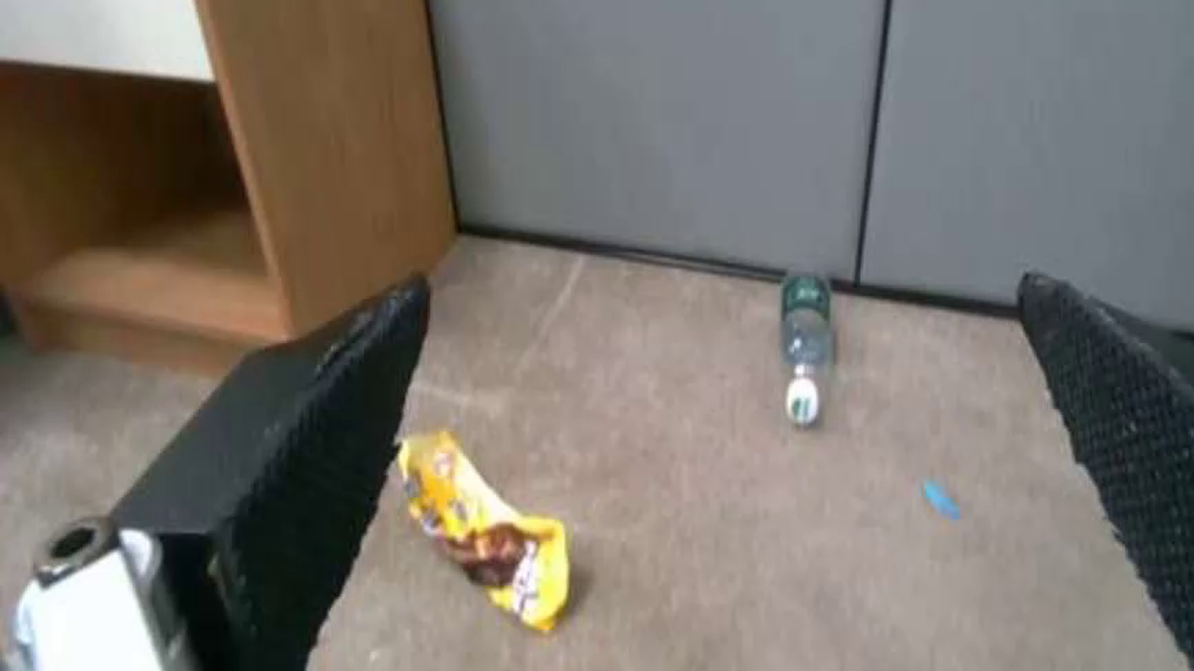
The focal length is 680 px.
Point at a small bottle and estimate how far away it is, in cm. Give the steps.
Location: (807, 296)
Endpoints: (782, 350), (833, 348)
Apparent size = √((833 - 782)² + (350 - 348)²) = 51 px
Physical size ≈ 5.4 cm
Distance from the camera = focal length × physical size / apparent size = 680 × 5.4 / 51 = 72.0 cm
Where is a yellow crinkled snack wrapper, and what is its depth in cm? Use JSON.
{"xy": [508, 551], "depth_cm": 54.8}
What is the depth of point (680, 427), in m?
0.692
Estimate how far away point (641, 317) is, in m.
0.835
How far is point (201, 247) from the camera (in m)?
0.836
